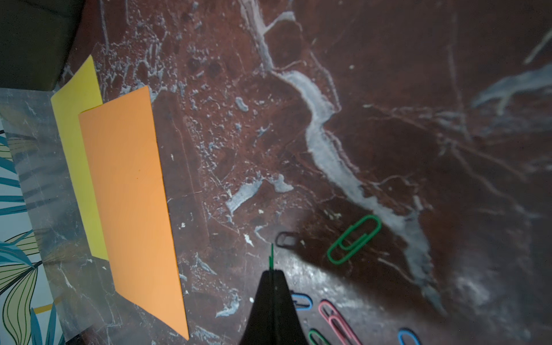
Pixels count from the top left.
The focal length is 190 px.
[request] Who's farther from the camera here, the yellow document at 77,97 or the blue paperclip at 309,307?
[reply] yellow document
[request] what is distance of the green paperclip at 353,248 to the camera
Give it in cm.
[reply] 9
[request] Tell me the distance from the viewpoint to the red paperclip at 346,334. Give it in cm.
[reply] 10
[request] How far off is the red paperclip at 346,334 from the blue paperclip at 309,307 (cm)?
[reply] 2
